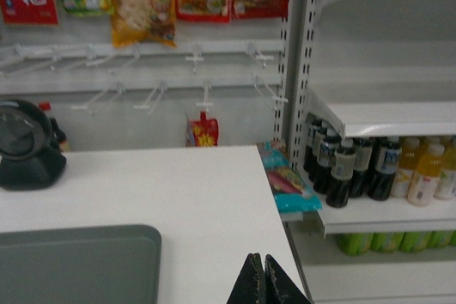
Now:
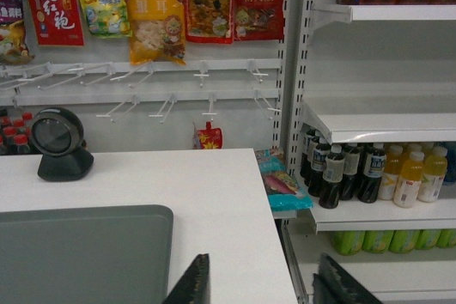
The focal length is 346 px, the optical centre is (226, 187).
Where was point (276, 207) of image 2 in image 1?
[280, 209]
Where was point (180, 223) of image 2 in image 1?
[170, 247]
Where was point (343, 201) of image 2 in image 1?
[352, 199]
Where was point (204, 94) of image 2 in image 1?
[198, 81]
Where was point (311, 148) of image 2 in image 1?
[317, 141]
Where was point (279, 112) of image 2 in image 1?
[282, 100]
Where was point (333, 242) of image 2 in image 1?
[339, 242]
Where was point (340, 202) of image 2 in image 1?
[349, 200]
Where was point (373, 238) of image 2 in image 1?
[382, 237]
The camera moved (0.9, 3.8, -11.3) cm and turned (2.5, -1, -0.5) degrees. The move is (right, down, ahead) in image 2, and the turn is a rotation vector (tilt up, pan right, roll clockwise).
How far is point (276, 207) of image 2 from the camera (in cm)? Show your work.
In image 1: (280, 209)
Lens distortion: small
Without the rotation = (280, 209) rotated by (-2.5, 1, 0.5) degrees = (286, 225)
Parallax in y = 225 - 207 = 18 px
Pixels from centre = 225 - 187 = 38 px
Depth = (focal length * move down - pixels from centre * move ahead) / parallax = (346 * 3.8 - 38 * (-11.3)) / 18 = (1314.8 - (-429.4)) / 18 = 1744.2 / 18 = 96.9 cm
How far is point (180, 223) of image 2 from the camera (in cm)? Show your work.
In image 1: (170, 247)
Lens distortion: small
Without the rotation = (170, 247) rotated by (-2.5, 1, 0.5) degrees = (175, 262)
Parallax in y = 262 - 223 = 39 px
Pixels from centre = 262 - 187 = 75 px
Depth = (focal length * move down - pixels from centre * move ahead) / parallax = (346 * 3.8 - 75 * (-11.3)) / 39 = (1314.8 - (-847.5)) / 39 = 2162.3 / 39 = 55.4 cm
